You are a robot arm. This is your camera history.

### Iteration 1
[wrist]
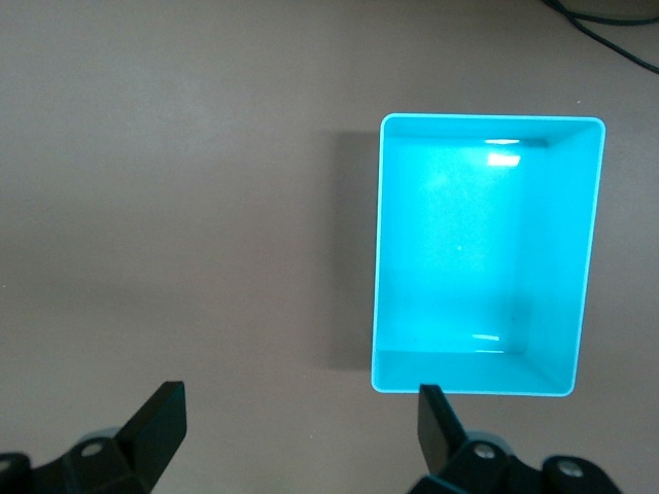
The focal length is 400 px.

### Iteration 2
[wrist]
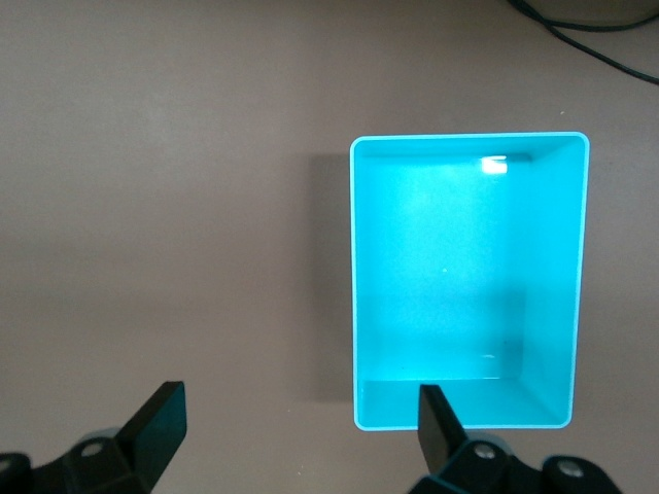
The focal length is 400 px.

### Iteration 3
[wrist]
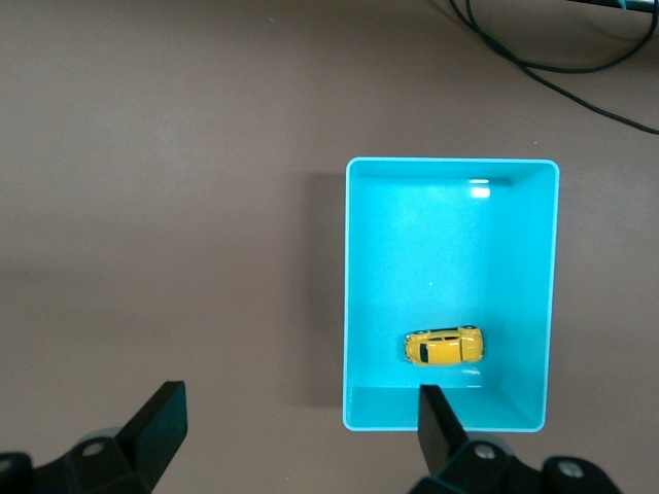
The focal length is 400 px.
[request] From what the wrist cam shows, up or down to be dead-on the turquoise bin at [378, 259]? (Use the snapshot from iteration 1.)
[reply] up
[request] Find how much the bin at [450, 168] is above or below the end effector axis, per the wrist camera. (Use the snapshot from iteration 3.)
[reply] up 4.7 inches
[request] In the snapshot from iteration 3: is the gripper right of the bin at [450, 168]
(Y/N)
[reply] N
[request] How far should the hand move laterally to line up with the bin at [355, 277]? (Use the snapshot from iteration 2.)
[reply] right 1.5 inches
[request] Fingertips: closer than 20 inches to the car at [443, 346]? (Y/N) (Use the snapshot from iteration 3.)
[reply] Y
